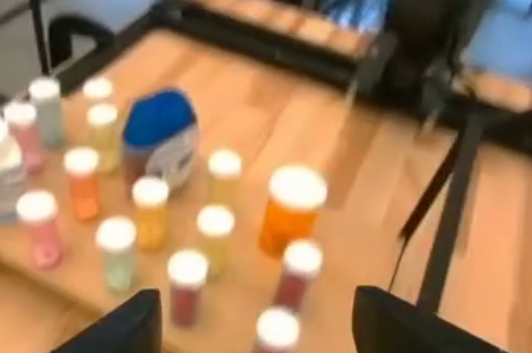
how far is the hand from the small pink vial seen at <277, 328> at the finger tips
I'd put it at 21.3 cm.
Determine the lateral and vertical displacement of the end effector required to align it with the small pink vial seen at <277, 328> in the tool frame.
Move the gripper 3.0 cm to the right and 11.3 cm down.
